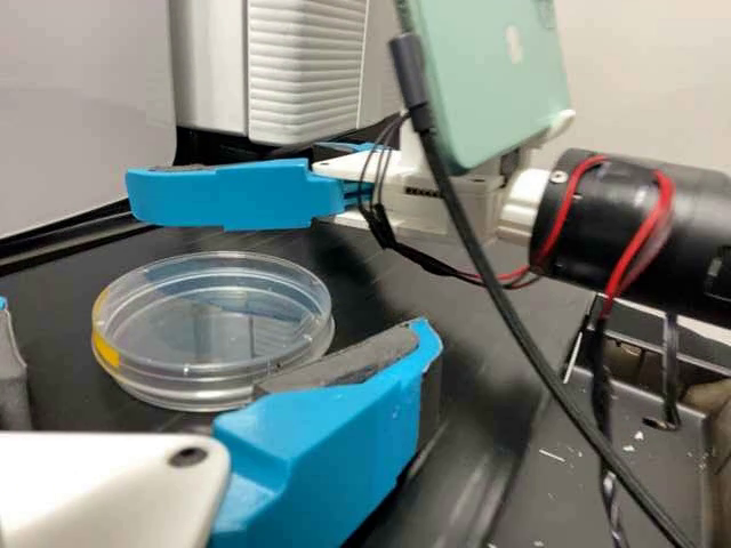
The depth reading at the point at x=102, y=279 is 25.4 centimetres.
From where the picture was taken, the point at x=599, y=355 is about 19.6 centimetres away.
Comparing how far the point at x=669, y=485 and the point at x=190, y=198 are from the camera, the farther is the point at x=669, y=485.
